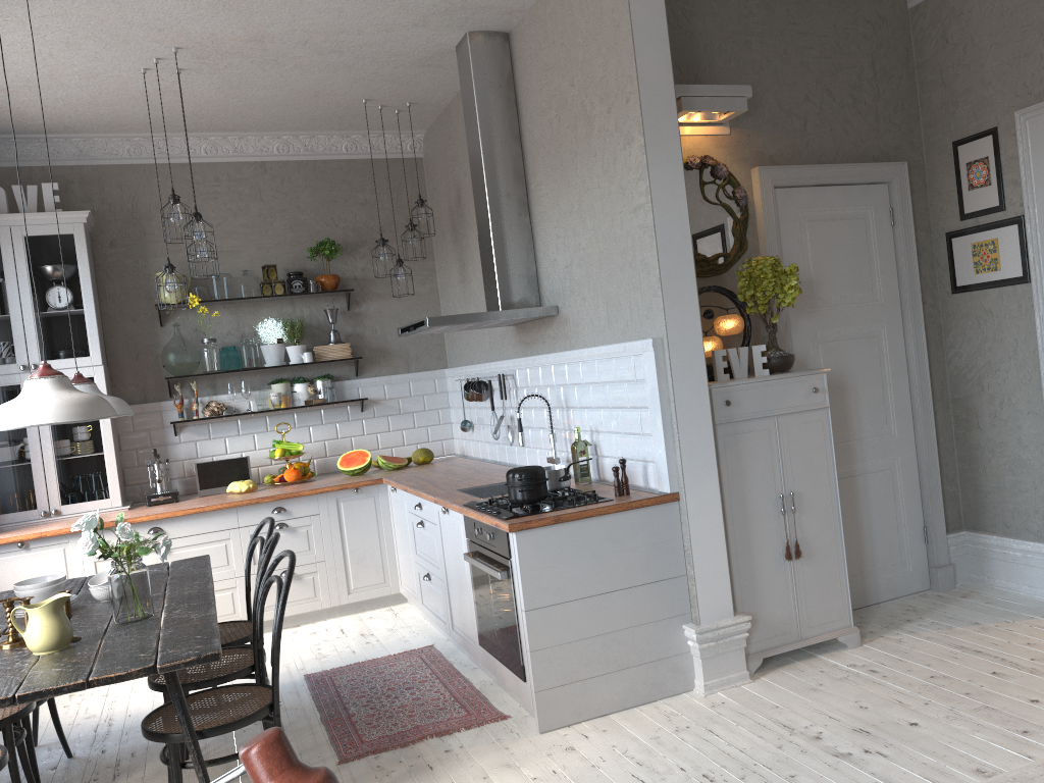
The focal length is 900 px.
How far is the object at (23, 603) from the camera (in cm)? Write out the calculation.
Edges: (32, 596), (21, 639)
True span ≈ 14.7 cm
Span in the image = √((32 - 21)² + (639 - 596)²) = 44 px
Depth = focal length × true span / span in the image = 900 × 14.7 / 44 = 300.7 cm
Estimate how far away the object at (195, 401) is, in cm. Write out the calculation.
Edges: (193, 379), (196, 418)
True span ≈ 26.5 cm
Span in the image = √((196 - 193)² + (418 - 379)²) = 39 px
Depth = focal length × true span / span in the image = 900 × 26.5 / 39 = 611.5 cm
